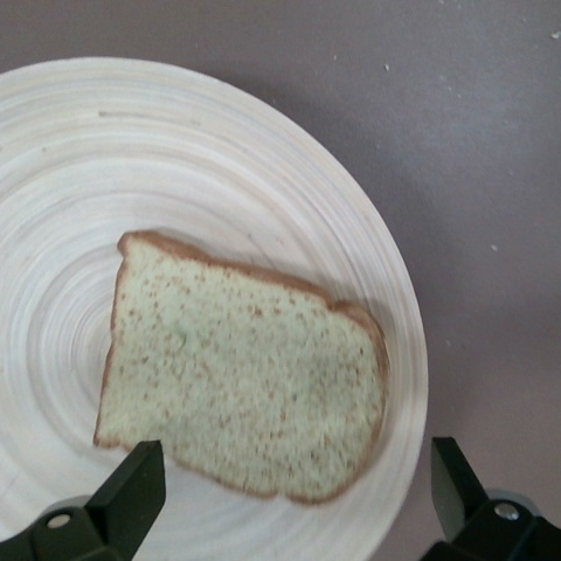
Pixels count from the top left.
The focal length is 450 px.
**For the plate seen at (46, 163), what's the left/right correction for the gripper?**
0.118 meters to the left.

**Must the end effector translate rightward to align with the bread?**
No.

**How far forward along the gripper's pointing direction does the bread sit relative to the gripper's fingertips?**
0.043 meters.

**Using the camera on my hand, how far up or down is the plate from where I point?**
0.109 meters up.

